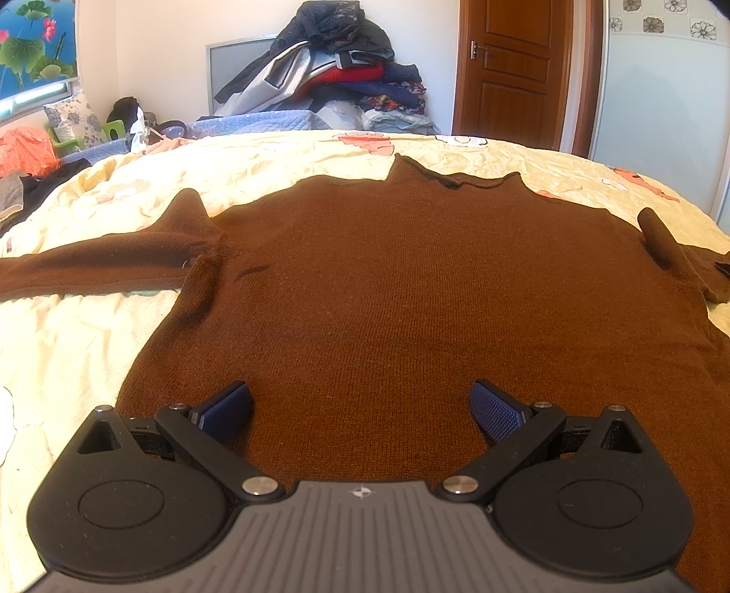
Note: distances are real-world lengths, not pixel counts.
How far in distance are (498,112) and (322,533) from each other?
8.667 ft

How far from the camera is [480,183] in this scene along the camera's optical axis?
0.362 metres

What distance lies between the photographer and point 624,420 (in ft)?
0.232

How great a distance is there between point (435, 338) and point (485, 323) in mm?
33

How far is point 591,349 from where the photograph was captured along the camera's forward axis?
160 mm

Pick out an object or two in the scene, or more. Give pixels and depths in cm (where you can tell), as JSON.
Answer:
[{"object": "yellow bedspread", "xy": [68, 346]}, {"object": "brown sweater", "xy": [410, 292], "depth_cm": 19.9}]

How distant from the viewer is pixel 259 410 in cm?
13.5

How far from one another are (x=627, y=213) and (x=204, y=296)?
0.490m

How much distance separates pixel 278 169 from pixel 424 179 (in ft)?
0.593

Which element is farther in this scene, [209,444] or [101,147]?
[101,147]

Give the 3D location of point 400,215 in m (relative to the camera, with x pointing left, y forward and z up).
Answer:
(-0.033, 0.283, 0.073)

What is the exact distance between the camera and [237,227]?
264 mm

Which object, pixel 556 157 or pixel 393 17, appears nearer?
pixel 556 157

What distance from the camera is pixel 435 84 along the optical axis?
77.45 inches

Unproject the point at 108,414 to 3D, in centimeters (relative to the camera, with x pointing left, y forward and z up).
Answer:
(7.5, 7.6, -3.4)

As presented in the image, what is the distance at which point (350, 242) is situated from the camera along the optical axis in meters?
0.243

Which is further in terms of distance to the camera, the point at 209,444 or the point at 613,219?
the point at 613,219

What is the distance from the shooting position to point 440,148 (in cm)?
51.4
